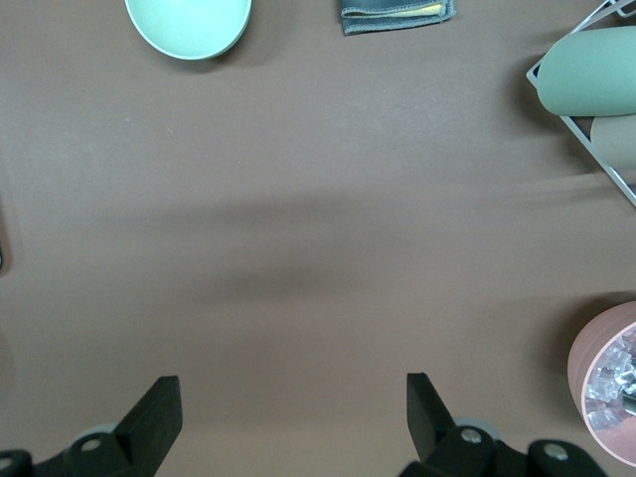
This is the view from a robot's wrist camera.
Could you estimate how far the green bowl at pixel column 189, row 26 is from the camera? No need to be exact.
44 cm
Could you work out the distance between point column 60, row 440 and point column 35, row 444? No need to be exact.
4 cm
How far into the scene is point column 110, row 219, counting from the camera? No need to be exact.
51 cm
Range to point column 35, row 444? No need to be exact.
60 cm
What's the camera depth reading for point column 591, row 182? No need to be exact.
45 cm
How far off is point column 23, row 412 from whoever took this picture? No need to be exact.
59 cm
Estimate how far from the lens point column 60, row 440 is. No need to be exact.
60 cm
